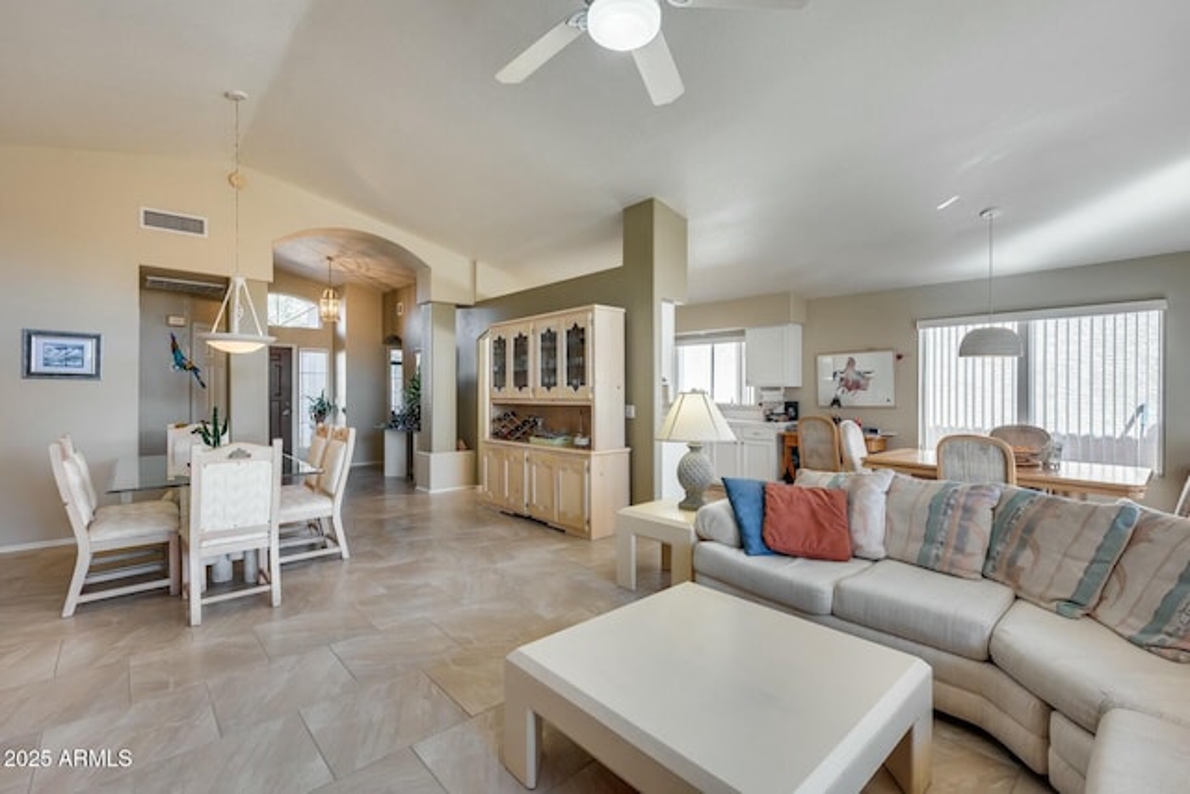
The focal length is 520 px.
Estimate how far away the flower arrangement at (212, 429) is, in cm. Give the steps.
Endpoints: (227, 417), (201, 442)
Actual size ≈ 24.9 cm
Size in pixels = √((227 - 201)² + (442 - 417)²) = 36 px
Distance = focal length × actual size / size in pixels = 520 × 24.9 / 36 = 359.7 cm
